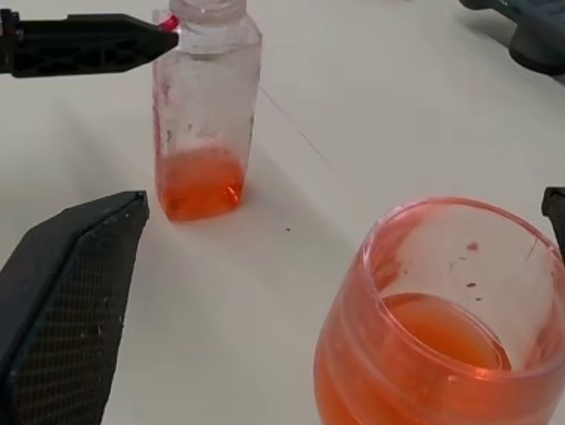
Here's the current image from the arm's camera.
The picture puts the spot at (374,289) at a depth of 166mm.
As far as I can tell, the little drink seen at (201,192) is 377mm from the camera.
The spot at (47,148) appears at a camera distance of 413mm.
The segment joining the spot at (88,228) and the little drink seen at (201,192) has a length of 298mm.
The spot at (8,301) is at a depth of 67mm.
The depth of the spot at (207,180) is 374mm.
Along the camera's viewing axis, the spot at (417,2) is 667mm out.
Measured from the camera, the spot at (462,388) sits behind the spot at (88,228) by 71mm.
